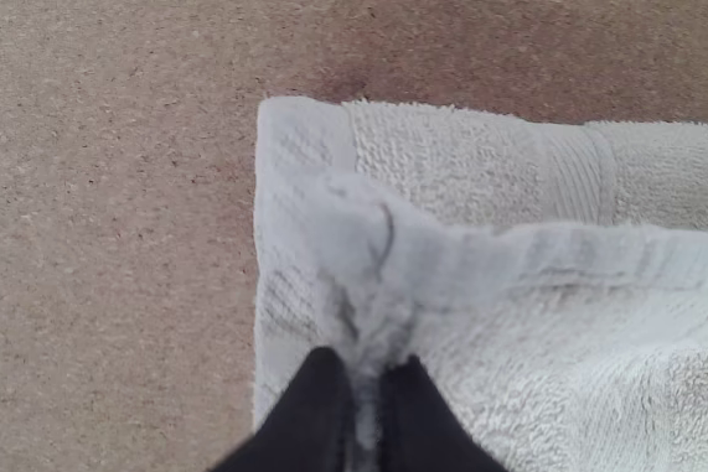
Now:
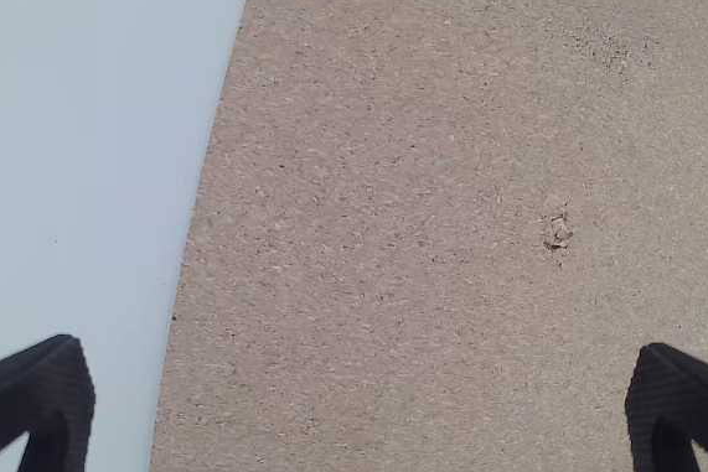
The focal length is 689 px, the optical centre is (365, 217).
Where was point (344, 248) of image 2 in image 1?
[90, 183]
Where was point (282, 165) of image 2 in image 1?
[19, 104]
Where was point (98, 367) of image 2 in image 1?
out of view
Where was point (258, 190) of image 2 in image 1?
[1, 135]
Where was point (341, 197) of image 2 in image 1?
[80, 125]
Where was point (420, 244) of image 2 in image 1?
[175, 164]
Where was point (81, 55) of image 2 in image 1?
out of view
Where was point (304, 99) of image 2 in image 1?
[36, 30]
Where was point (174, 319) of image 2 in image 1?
out of view
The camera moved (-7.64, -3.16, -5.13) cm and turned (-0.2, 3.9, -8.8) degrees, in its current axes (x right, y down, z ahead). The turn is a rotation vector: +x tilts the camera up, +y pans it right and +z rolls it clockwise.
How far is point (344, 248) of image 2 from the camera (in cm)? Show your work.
In image 1: (90, 183)
Lens distortion: too large to triangulate
Depth by eye ≈ 21.7 cm
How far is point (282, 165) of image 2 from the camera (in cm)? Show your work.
In image 1: (19, 104)
Lens distortion: too large to triangulate
Depth by eye ≈ 21.2 cm
